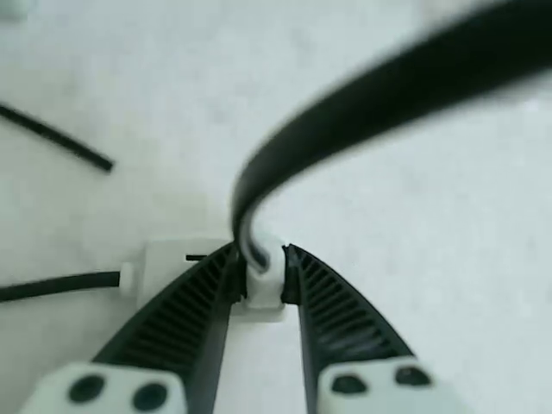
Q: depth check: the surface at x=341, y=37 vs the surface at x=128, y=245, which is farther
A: The surface at x=341, y=37.
